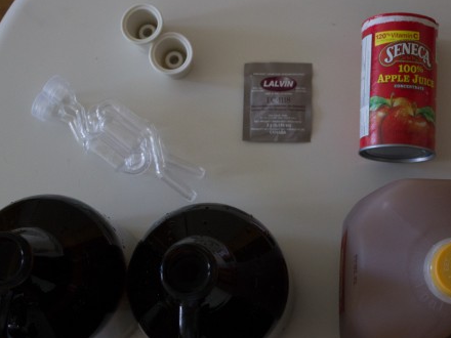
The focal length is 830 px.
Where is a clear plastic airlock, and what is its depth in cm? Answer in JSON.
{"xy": [114, 135], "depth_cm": 73.3}
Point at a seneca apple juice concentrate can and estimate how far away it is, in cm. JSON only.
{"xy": [398, 87], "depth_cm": 67.2}
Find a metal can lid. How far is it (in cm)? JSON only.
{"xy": [398, 153], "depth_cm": 70.7}
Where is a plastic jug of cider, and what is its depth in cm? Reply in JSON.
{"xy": [436, 278], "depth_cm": 56.9}
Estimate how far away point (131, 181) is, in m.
0.718
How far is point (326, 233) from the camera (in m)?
0.709
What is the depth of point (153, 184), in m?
0.717
